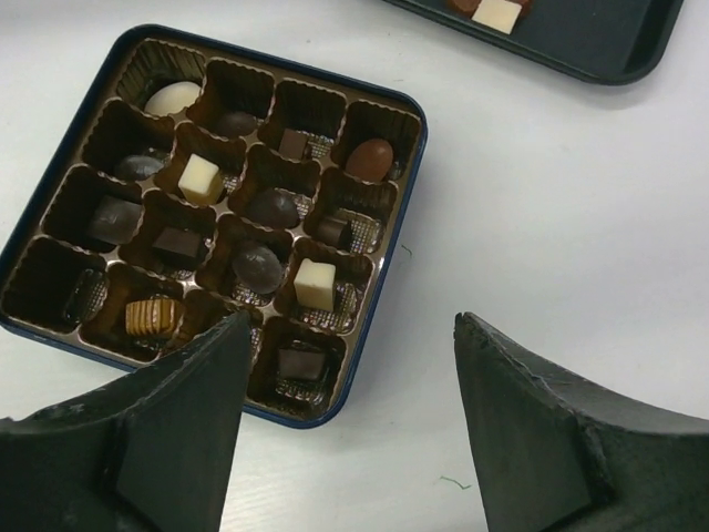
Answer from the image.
Input: Distance, please: fingertips to the brown gridded liner.
1. 11.9 cm
2. 19.5 cm
Output: 2
Input: What left-right shift would put the TCP in line with the black tray near 598,39?
1. 17.4 cm left
2. 17.4 cm right
Output: 2
Input: Identify whether the cream square near 315,279 is left or right of the gripper in the image.
1. right
2. left
Output: 2
Input: How far in front of the tool tip does the cream square near 315,279 sit along the gripper's pointing direction, ignoring sideways offset?
1. 14.5 cm
2. 7.2 cm
Output: 2
